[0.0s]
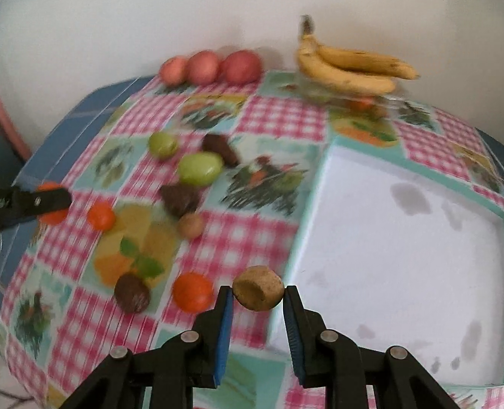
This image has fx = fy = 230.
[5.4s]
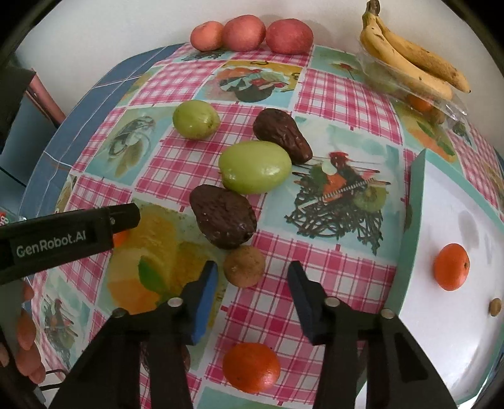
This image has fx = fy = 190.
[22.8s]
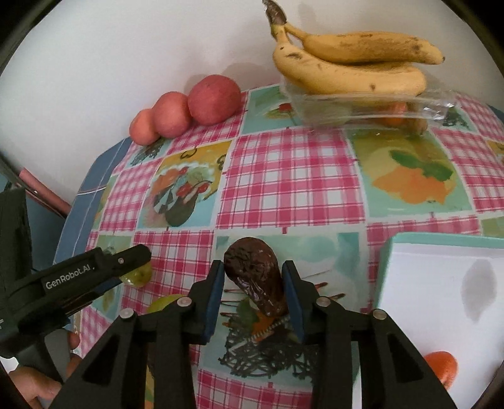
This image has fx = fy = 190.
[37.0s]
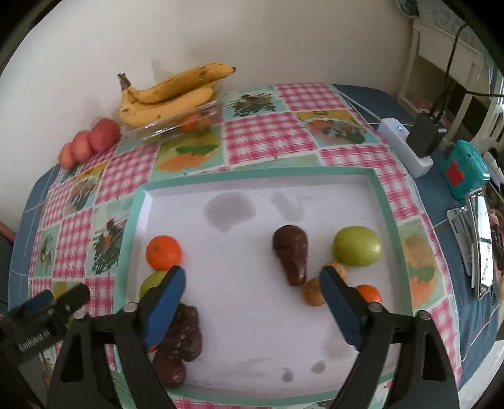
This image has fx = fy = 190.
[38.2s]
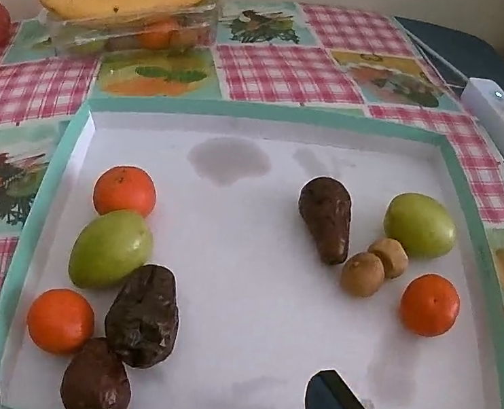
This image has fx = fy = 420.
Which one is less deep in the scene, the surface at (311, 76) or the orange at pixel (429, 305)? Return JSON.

{"answer": "orange at pixel (429, 305)"}

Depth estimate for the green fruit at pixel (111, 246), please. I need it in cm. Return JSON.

{"answer_cm": 21.2}

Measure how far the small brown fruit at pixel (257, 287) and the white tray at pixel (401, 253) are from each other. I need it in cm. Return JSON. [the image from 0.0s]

{"answer_cm": 17.2}

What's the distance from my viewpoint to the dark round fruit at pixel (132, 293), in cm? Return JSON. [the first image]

{"answer_cm": 17.1}

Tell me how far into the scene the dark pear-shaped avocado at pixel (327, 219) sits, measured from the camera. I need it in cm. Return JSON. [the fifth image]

{"answer_cm": 25.0}

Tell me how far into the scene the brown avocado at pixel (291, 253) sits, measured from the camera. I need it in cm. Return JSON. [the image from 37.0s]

{"answer_cm": 16.2}

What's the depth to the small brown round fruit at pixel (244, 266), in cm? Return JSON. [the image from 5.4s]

{"answer_cm": 11.0}

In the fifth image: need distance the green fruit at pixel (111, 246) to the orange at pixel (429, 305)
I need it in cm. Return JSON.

{"answer_cm": 18.1}

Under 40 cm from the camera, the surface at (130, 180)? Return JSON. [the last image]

{"answer": true}

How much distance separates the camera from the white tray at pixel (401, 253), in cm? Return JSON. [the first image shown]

{"answer_cm": 19.5}

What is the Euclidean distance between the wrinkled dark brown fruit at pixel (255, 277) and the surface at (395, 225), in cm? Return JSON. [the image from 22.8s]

{"answer_cm": 10.7}

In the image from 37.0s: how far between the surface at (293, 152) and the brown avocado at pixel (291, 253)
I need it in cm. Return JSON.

{"answer_cm": 14.6}

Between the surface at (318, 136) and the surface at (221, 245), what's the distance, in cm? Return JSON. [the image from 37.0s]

{"answer_cm": 20.7}

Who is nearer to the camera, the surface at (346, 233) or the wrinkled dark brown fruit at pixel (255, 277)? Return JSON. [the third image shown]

{"answer": "wrinkled dark brown fruit at pixel (255, 277)"}

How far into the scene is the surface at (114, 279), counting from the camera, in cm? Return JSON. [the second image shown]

{"answer_cm": 13.4}

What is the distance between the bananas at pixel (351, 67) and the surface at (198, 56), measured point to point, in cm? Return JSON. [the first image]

{"answer_cm": 29.0}

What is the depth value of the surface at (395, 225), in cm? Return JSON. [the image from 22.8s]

{"answer_cm": 11.2}

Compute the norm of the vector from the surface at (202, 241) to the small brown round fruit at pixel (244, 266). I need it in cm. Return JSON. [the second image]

{"answer_cm": 4.5}

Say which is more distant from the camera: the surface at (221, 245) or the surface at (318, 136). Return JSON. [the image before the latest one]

{"answer": "surface at (318, 136)"}

